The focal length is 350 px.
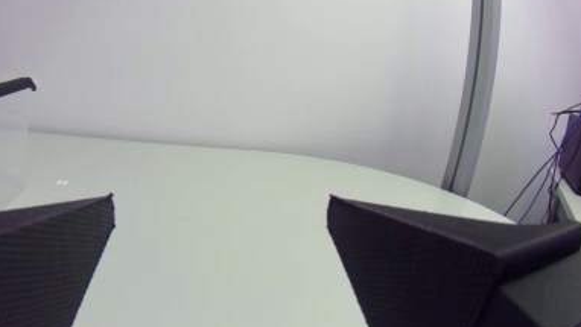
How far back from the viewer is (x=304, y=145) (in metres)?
0.856

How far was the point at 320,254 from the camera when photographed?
1.478 feet

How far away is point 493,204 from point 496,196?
0.102ft

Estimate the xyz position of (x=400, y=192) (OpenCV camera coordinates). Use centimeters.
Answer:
(22.6, 6.2, 68.2)

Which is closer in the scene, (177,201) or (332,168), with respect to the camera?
(177,201)

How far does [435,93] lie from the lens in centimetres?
89.6

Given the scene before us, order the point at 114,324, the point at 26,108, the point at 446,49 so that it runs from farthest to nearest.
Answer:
the point at 446,49 > the point at 26,108 > the point at 114,324

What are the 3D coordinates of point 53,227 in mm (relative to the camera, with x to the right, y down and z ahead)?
(-49, 16, 61)

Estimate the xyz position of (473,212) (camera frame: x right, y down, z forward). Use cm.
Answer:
(36.3, 10.4, 61.1)

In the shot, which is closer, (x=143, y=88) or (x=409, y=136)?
(x=143, y=88)

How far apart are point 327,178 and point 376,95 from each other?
11.30 inches

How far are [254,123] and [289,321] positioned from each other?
21.65 inches

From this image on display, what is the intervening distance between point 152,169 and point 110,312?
37.9 cm

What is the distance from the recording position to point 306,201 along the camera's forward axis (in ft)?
1.956

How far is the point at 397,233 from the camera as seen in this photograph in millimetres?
74

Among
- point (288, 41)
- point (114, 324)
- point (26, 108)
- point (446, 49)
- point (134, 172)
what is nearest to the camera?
point (114, 324)

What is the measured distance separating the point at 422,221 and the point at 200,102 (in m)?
0.742

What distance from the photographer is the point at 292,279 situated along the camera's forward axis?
0.395 meters

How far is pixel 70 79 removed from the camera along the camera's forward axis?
2.182ft

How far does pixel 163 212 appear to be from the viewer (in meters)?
0.485

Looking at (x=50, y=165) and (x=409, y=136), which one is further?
(x=409, y=136)

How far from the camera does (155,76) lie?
28.07 inches

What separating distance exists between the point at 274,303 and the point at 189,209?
8.89 inches
